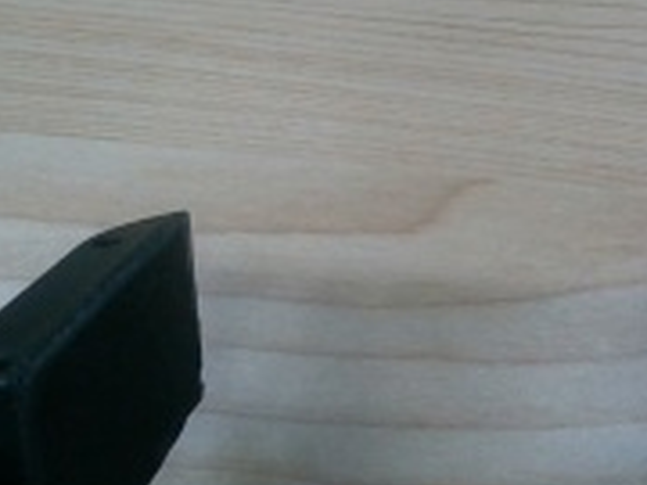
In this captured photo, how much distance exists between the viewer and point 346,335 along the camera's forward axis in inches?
4.84

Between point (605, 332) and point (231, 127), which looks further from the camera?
point (231, 127)

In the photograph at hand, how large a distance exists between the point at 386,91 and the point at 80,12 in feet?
0.222

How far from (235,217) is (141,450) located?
0.060 metres

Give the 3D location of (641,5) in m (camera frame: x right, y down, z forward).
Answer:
(0.070, -0.052, 0.162)

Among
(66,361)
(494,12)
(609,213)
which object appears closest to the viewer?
(66,361)

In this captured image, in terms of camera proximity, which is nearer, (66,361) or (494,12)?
(66,361)

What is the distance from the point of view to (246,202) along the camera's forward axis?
0.139 meters

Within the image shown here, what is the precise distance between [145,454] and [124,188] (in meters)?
0.069

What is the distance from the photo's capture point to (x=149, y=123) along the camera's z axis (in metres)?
0.151

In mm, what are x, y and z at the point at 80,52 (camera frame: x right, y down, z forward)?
(-48, -38, 163)

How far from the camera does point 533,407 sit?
114 mm

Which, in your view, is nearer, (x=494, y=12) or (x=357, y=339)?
(x=357, y=339)

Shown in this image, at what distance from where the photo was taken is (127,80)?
158mm

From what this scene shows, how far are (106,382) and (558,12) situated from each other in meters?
0.128

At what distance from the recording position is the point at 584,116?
145 millimetres

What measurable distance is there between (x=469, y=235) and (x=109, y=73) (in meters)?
0.079

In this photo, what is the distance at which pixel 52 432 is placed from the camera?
68 mm

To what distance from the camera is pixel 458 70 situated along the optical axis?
15.4cm

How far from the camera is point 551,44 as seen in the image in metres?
0.157

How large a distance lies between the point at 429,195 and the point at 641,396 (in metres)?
0.049

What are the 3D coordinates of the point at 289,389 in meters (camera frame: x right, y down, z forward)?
(-0.005, 0.022, 0.119)

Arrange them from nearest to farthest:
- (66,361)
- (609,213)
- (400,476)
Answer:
(66,361)
(400,476)
(609,213)
